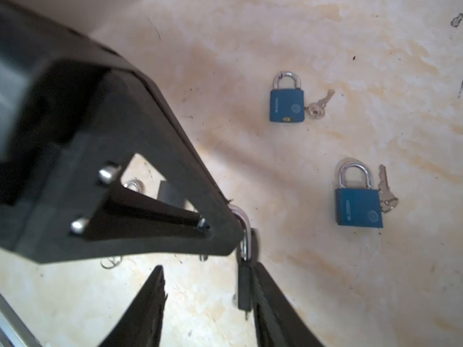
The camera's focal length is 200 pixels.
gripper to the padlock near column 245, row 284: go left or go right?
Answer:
right
